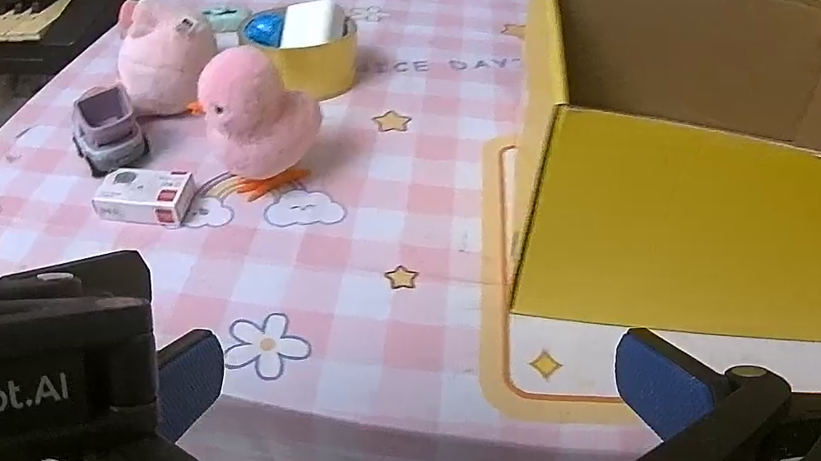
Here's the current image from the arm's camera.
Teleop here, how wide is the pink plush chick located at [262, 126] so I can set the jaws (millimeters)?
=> 58 millimeters.
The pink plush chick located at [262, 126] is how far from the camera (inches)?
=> 12.7 inches.
